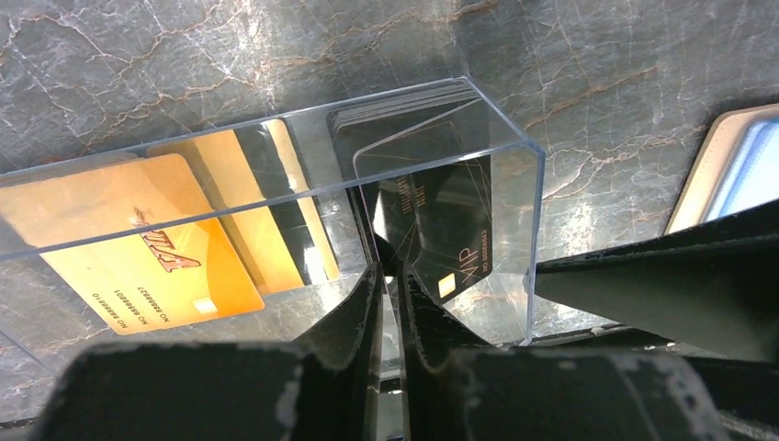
Query: What's the straight-line gap from fingertip to the orange-gold card @ (158, 279)?
Result: 10.8 cm
